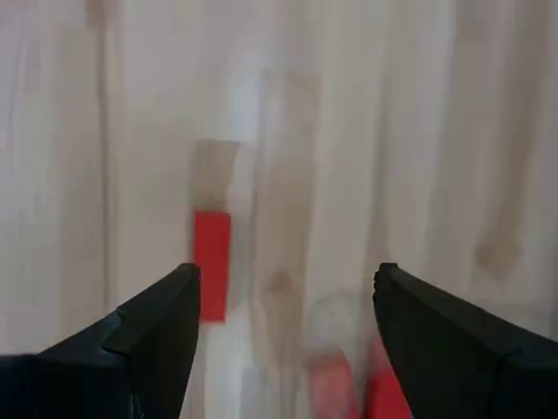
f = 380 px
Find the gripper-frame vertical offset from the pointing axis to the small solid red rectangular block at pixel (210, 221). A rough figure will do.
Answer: down 4 centimeters
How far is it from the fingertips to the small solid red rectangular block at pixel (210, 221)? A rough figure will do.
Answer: 15 centimeters
